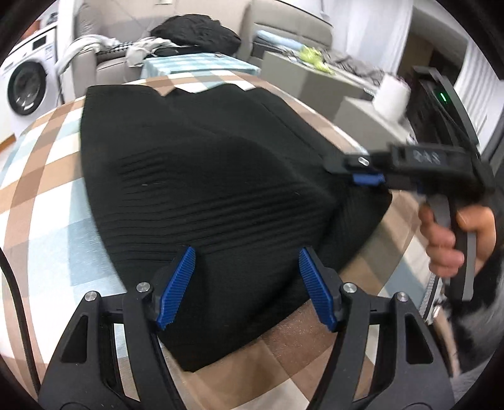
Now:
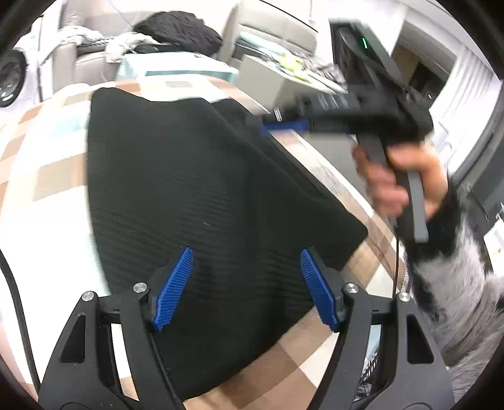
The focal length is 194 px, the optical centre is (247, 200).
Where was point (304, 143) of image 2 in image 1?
[334, 127]
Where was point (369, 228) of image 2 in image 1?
[402, 204]
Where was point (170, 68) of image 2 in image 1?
[193, 68]
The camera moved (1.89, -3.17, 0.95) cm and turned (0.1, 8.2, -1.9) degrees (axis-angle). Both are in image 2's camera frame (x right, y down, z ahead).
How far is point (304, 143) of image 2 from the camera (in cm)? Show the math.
Match in image 1: (334, 127)
Lens distortion: too large to triangulate
Depth ≈ 39.0 cm
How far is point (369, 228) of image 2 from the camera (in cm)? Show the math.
Match in image 1: (402, 204)
Lens distortion: too large to triangulate
Depth ≈ 28.0 cm
